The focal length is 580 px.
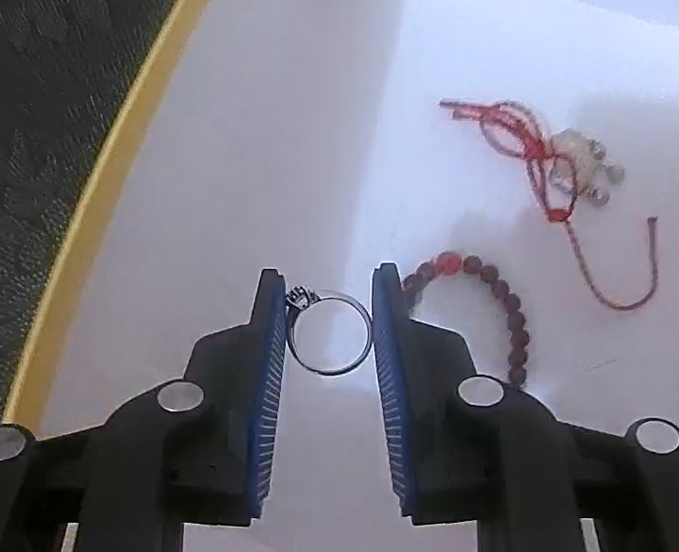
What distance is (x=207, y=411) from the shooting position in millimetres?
81

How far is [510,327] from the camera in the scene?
0.755ft

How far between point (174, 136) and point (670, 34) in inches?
11.30

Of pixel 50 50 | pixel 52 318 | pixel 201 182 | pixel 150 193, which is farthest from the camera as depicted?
pixel 50 50

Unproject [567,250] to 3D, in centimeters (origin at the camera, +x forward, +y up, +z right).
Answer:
(24.1, 0.8, 10.0)

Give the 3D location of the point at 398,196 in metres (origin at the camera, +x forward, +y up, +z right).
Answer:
(0.246, 0.034, 0.025)

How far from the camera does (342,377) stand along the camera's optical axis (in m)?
0.222

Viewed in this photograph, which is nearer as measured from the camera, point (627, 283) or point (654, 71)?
point (627, 283)

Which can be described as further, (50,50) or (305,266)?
(50,50)

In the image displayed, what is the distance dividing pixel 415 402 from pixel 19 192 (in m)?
0.230

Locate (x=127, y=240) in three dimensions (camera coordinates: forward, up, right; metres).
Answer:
(0.152, 0.008, -0.058)

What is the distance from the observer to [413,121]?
25.8 centimetres

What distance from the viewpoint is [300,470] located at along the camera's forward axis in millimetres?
211

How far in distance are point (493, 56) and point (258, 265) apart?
6.22 inches

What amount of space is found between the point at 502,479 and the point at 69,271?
103 millimetres

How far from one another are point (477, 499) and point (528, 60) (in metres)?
0.252

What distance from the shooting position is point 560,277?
238 millimetres

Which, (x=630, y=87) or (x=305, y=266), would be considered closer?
(x=305, y=266)

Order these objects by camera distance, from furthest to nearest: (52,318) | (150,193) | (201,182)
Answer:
1. (201,182)
2. (150,193)
3. (52,318)

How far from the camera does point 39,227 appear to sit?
0.237m

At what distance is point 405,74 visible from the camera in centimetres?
26.6

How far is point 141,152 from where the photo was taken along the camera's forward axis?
0.487ft

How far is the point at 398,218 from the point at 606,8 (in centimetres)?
18.4
